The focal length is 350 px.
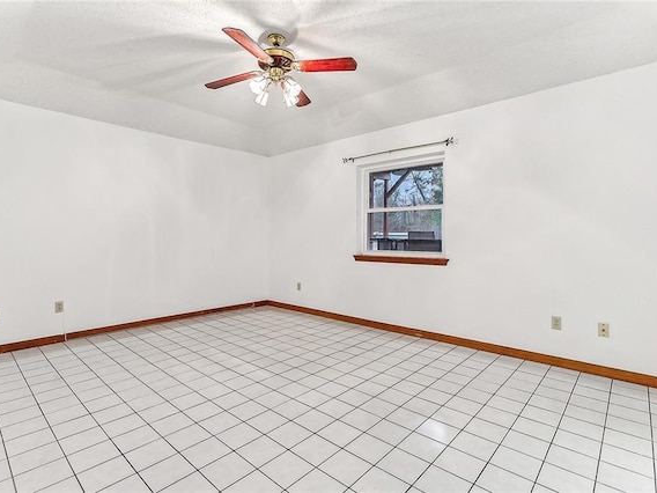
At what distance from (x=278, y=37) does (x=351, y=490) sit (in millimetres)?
2646

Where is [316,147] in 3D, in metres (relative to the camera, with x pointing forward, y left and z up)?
(4.73, 0.17, 1.33)

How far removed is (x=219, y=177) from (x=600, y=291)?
4311 mm

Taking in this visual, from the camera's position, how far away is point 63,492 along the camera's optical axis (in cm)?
143

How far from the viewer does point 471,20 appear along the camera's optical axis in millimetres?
2301

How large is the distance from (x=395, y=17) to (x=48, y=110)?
3305 millimetres

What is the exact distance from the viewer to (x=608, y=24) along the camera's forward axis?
2301 mm

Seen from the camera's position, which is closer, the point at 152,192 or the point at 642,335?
the point at 642,335

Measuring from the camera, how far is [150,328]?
3.99 meters

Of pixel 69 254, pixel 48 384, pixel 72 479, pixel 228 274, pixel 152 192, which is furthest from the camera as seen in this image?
pixel 228 274

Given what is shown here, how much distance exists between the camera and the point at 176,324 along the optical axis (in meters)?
4.15

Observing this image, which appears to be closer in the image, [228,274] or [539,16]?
[539,16]

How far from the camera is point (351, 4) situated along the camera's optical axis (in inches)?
83.6

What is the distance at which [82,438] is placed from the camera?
1816 millimetres

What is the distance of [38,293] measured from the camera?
330 centimetres

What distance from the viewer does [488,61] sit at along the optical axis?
279cm

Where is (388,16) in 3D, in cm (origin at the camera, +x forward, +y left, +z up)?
(225, -38, 146)

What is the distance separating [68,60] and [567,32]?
3643mm

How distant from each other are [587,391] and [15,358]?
4518 mm

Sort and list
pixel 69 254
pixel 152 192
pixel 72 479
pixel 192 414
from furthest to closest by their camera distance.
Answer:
pixel 152 192 > pixel 69 254 > pixel 192 414 > pixel 72 479

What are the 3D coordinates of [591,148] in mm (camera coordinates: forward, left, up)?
(2775, -2029, 754)

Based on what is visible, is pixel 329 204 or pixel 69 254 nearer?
pixel 69 254

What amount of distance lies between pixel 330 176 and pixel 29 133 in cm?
315
